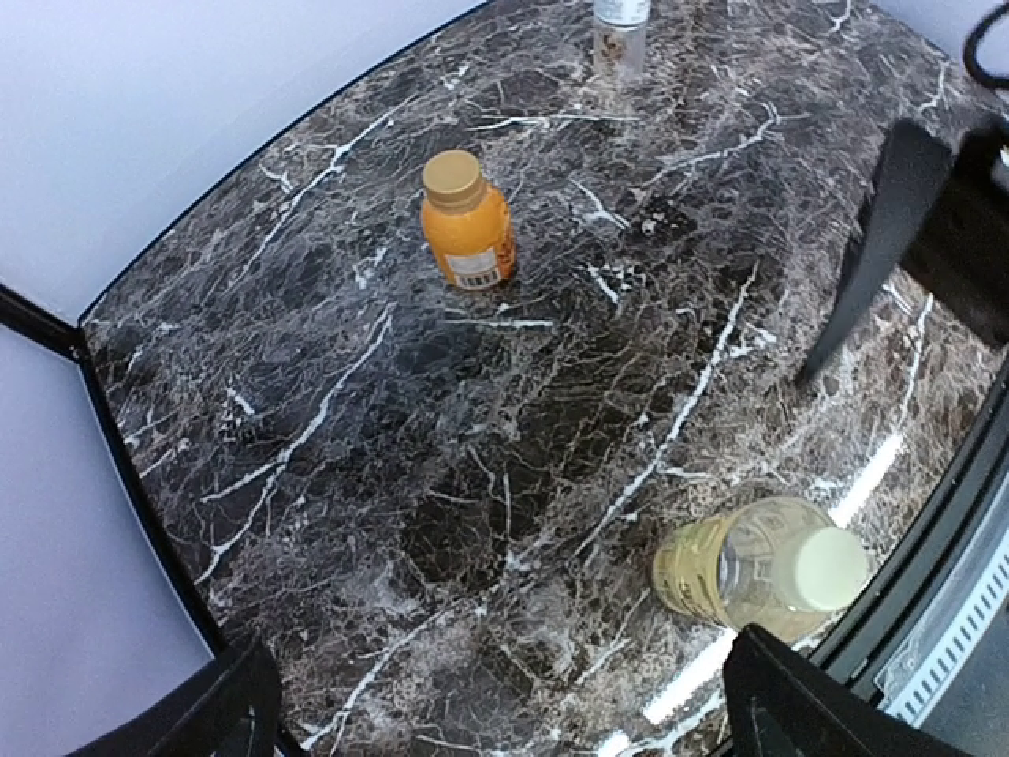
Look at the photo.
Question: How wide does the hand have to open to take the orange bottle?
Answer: It's about 0.064m across.

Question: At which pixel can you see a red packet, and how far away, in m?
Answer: I don't see a red packet.

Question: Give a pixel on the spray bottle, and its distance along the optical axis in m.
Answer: This image doesn't seem to have a spray bottle in it.

